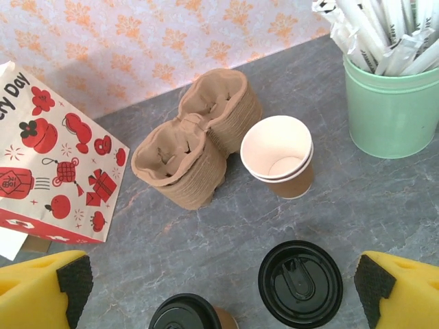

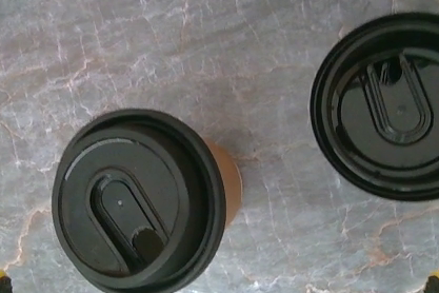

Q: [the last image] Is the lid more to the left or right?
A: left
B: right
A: B
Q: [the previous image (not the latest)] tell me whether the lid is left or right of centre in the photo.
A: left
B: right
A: B
